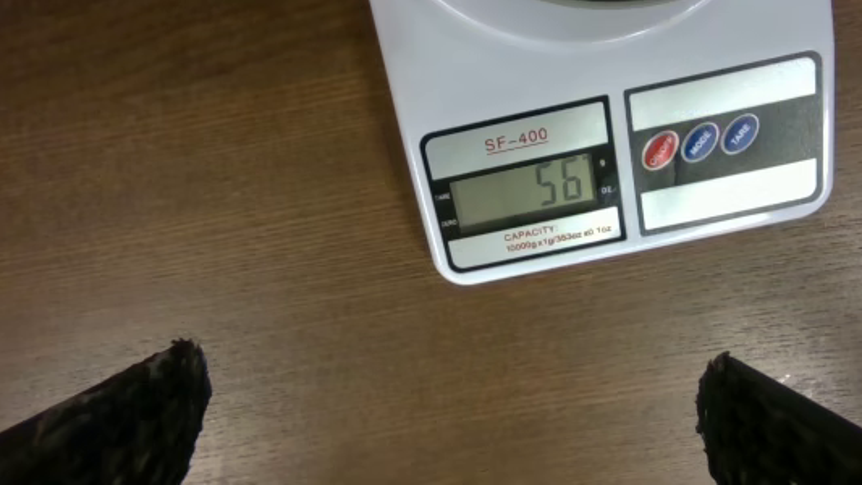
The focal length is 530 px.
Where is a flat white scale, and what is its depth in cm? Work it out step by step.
Position in the image: (406, 49)
Edges: (392, 94), (833, 94)
Apparent size = 833 - 392 = 441 px
Actual size ≈ 15.5 cm
Distance = focal length × actual size / apparent size = 530 × 15.5 / 441 = 18.6 cm
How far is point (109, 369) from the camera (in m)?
0.232
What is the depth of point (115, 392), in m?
0.073
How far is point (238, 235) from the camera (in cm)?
21.9
